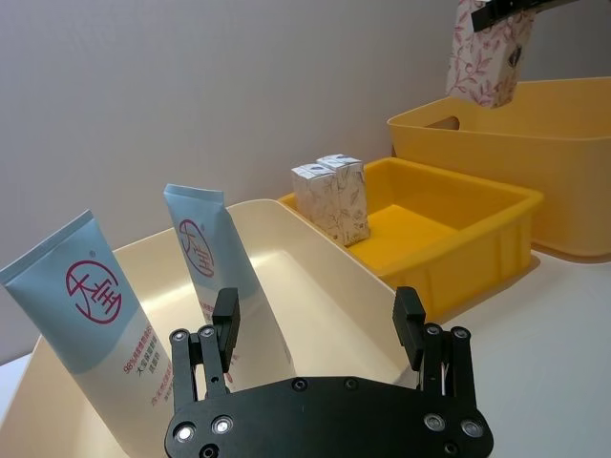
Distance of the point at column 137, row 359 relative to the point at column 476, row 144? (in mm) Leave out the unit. 350
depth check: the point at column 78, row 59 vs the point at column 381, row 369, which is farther point at column 78, row 59
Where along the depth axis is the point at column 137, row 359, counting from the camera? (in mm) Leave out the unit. 219
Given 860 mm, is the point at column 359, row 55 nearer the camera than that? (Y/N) Y
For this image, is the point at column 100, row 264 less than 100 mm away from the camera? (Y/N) N
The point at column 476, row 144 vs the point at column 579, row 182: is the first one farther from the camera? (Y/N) Y
